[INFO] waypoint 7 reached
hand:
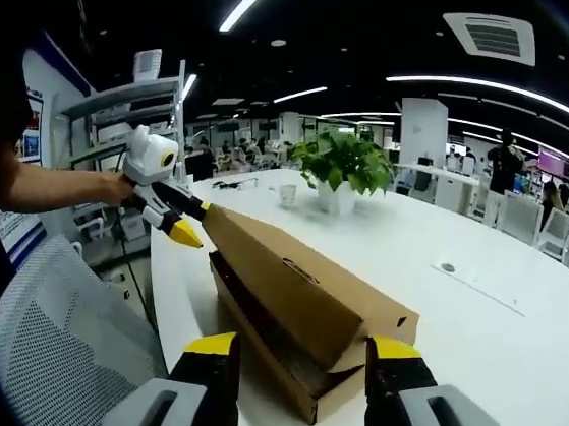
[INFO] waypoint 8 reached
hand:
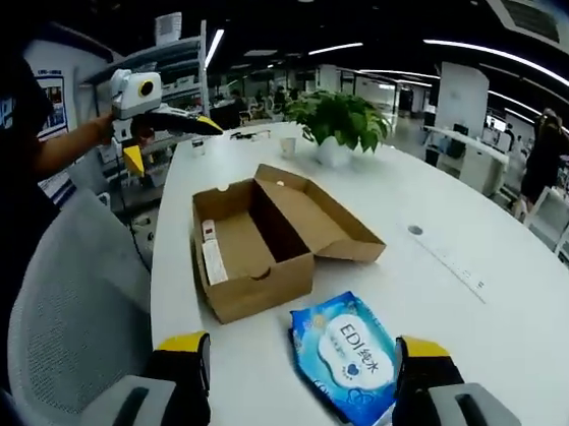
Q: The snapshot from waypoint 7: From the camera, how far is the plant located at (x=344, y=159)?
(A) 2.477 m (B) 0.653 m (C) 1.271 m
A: (B)
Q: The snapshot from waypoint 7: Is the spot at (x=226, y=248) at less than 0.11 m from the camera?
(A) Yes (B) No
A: (B)
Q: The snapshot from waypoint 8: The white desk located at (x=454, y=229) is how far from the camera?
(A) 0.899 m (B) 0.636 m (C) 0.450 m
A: (C)
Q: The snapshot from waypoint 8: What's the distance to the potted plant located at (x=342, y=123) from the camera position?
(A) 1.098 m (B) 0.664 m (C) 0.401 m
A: (B)
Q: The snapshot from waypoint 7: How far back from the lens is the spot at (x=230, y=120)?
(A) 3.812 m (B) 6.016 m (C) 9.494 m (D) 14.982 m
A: (B)
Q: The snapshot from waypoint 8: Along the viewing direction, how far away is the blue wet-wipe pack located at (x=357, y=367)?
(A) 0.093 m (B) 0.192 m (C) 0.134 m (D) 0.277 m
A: (B)
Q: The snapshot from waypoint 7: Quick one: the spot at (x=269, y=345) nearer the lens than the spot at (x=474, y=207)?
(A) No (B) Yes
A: (B)
